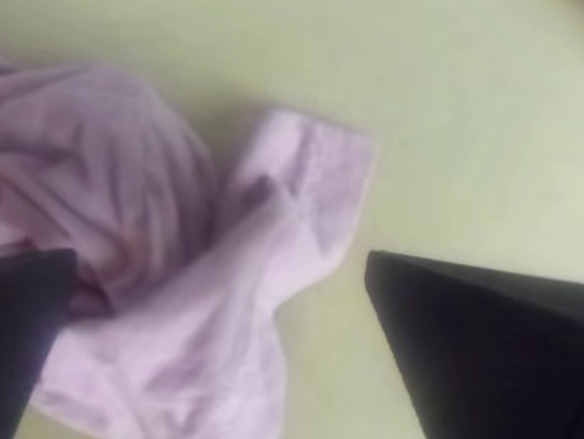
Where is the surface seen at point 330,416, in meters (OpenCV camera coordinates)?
(0.014, 0.065, 0.149)

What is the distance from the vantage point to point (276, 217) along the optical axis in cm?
13.2

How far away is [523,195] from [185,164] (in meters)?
0.12

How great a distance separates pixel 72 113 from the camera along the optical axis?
0.12 m

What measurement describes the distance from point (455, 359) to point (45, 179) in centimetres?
11.1

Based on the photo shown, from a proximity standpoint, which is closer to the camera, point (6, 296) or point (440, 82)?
point (6, 296)

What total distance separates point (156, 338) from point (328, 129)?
9.9cm

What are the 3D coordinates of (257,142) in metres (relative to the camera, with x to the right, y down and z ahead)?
(-0.011, -0.025, 0.155)

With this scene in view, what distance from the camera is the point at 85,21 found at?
212 mm

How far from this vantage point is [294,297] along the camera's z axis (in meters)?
0.16

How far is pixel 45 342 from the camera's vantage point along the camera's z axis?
0.09 m

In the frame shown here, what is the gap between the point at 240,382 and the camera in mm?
120

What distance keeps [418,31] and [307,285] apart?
113 millimetres

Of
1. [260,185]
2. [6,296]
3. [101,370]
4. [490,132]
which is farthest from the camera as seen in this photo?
[490,132]

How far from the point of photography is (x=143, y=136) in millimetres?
127

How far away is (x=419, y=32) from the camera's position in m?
0.18

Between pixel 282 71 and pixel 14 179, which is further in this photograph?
pixel 282 71

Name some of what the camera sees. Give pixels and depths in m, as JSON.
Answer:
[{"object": "shirt", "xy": [226, 309], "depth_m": 0.118}]
